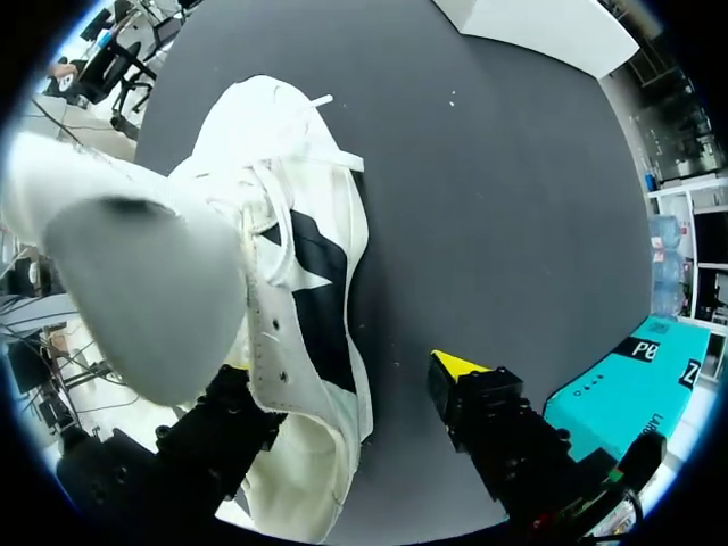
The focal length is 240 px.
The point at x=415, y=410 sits 169 millimetres from the camera.
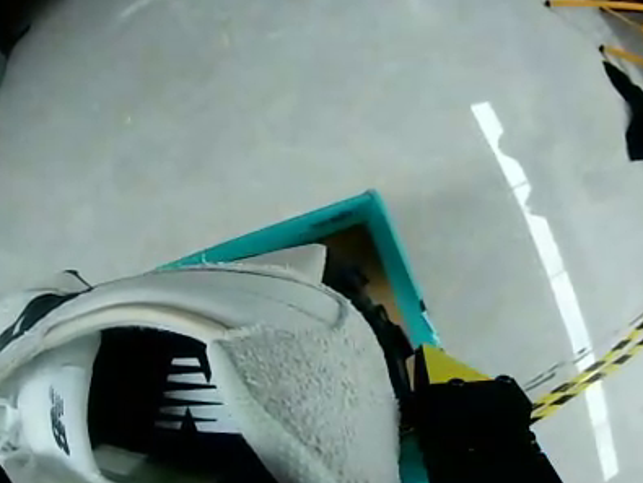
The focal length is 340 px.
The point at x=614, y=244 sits 1079 millimetres from the camera.
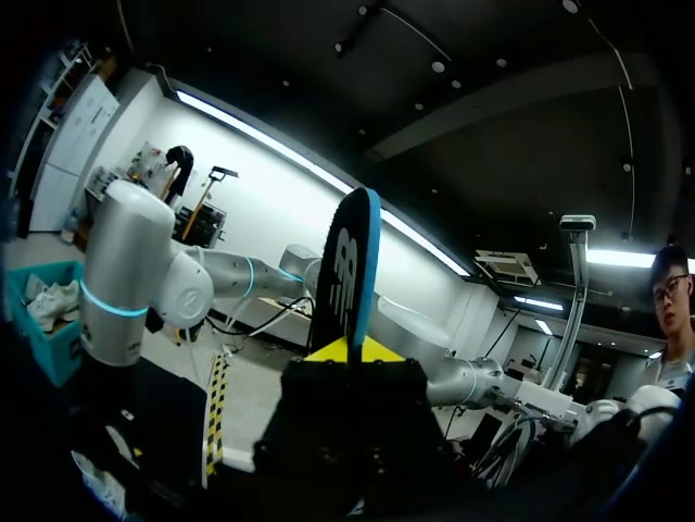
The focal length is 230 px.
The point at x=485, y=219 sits 3344 millimetres from the camera.
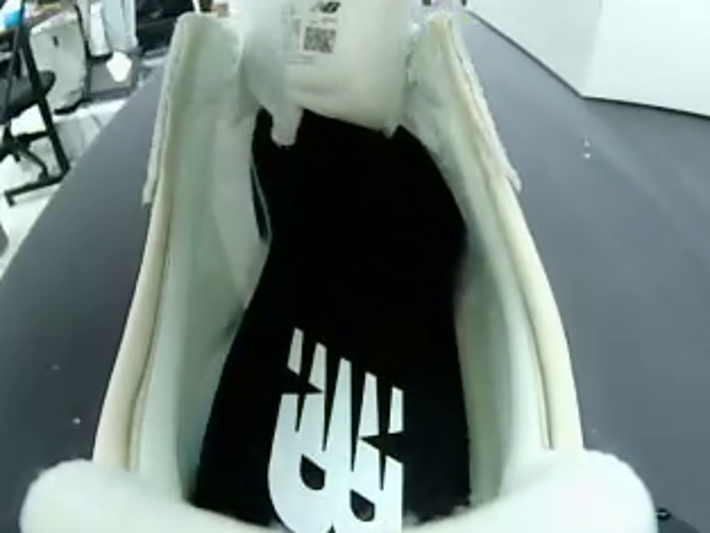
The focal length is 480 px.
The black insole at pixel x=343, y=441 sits 101 millimetres from the camera.
